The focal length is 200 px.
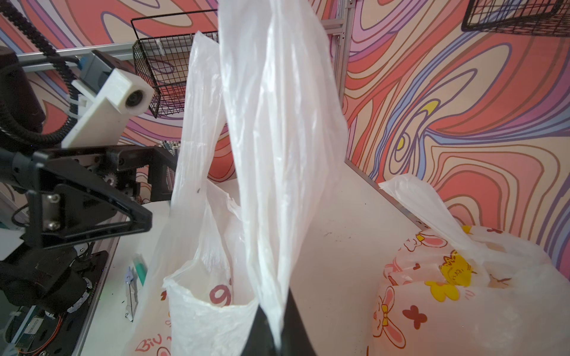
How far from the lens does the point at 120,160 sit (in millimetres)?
195

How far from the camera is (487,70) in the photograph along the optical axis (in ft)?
1.129

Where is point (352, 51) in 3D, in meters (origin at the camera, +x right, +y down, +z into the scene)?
(0.238, -0.364, 0.616)

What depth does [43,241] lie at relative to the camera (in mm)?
145

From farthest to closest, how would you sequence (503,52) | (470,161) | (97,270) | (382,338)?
(97,270), (470,161), (503,52), (382,338)

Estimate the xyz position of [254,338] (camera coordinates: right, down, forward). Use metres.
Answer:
(-0.006, 0.047, 0.062)

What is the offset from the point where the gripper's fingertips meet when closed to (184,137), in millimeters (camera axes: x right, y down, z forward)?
(-91, -88, 103)

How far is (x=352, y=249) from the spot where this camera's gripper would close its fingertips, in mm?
404

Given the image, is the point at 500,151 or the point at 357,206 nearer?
the point at 500,151

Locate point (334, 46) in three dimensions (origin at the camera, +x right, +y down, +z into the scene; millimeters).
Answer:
(185, -383, 622)

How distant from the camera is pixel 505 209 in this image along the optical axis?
35.6 cm

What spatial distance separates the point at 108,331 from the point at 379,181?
727 mm

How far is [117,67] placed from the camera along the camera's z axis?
17.5cm

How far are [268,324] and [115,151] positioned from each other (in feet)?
0.681

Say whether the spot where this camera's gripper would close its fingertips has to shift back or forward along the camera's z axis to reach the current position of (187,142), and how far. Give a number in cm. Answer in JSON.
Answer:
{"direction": "forward", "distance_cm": 10.4}

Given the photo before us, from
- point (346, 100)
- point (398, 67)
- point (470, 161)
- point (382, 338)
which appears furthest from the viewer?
point (346, 100)

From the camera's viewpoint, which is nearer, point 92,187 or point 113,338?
point 92,187

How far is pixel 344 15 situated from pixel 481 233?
59.7 cm

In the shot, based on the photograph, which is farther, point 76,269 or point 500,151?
point 76,269

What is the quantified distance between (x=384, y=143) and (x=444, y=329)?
459mm

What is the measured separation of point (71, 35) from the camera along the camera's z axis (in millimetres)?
430

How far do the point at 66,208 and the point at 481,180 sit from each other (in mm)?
600

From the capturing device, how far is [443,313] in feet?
0.731

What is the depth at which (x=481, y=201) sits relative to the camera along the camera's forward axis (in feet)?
1.275

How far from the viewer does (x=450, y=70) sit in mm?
392

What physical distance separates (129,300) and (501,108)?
75.3cm

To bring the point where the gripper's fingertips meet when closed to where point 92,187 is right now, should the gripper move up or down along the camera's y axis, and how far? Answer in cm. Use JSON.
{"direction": "up", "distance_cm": 4.3}
